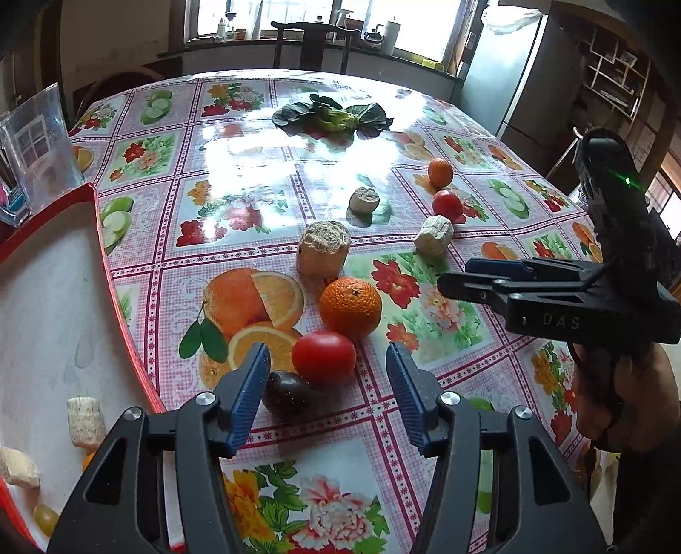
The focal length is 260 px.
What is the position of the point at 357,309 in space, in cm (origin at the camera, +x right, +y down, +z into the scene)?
(1.6, 1.5, 13.7)

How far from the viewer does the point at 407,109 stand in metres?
0.410

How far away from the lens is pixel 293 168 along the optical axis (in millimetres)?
255

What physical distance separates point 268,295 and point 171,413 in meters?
0.104

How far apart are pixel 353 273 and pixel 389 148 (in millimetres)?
235

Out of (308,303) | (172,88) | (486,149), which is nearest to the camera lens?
(308,303)

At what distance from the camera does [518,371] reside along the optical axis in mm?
157

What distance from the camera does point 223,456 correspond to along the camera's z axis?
0.205 ft

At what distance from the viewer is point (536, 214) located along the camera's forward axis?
0.291m

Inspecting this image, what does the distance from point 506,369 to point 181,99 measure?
519mm

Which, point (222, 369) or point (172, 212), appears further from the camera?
point (172, 212)

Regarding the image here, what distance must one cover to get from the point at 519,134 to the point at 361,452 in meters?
1.651

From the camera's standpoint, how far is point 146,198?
0.667ft

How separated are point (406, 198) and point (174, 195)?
234mm

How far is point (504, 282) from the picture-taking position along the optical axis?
126mm

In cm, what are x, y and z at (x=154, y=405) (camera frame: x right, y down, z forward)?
(-7.6, 5.6, 8.8)

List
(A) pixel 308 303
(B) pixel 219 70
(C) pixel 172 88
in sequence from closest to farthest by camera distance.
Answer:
(A) pixel 308 303, (C) pixel 172 88, (B) pixel 219 70

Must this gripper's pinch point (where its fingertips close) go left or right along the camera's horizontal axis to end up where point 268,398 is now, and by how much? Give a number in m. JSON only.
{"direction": "left", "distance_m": 0.028}

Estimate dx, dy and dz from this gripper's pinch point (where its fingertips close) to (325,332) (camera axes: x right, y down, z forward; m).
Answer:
(-0.001, -0.008, 0.001)

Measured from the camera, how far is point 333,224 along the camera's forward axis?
177 millimetres

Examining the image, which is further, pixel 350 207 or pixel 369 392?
pixel 350 207

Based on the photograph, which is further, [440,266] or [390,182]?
[390,182]

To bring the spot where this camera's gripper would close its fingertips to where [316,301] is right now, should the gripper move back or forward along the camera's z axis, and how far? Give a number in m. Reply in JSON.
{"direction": "forward", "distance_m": 0.039}

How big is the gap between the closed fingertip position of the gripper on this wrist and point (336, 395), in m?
0.030

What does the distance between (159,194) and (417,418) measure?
0.879ft

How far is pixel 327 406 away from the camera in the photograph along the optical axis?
5.13 inches

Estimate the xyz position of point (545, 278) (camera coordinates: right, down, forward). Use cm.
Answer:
(17.0, -0.1, 15.3)
